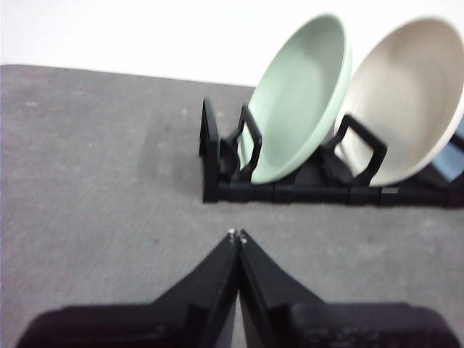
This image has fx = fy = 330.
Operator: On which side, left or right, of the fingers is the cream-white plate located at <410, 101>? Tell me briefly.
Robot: Right, as far as I can tell.
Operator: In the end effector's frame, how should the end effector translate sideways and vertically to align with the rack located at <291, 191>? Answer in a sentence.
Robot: You'd move 6.2 centimetres to the right and 7.9 centimetres down.
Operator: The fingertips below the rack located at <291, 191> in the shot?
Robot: Yes.
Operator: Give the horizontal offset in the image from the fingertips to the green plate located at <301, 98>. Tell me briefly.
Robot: 7.6 centimetres to the right or so.
